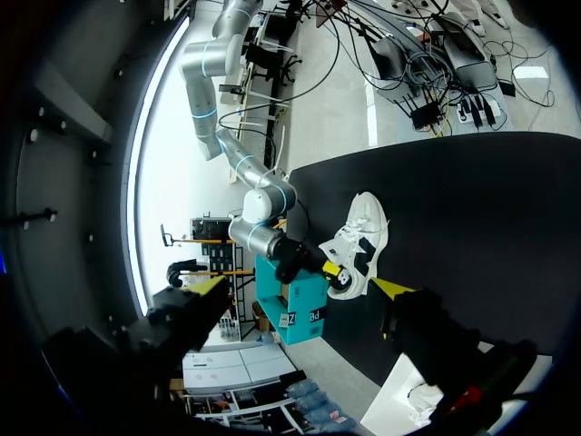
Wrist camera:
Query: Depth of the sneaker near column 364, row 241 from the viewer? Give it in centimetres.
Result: ~43.1 cm.
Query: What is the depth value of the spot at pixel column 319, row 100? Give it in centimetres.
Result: ~206.4 cm.
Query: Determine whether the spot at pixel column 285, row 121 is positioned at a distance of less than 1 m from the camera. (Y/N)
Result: N.
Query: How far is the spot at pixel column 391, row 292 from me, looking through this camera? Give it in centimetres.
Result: ~7.5 cm.
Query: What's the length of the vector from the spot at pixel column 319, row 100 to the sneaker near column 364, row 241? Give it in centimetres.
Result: ~220.0 cm.
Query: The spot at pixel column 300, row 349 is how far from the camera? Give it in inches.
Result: ~92.2 in.
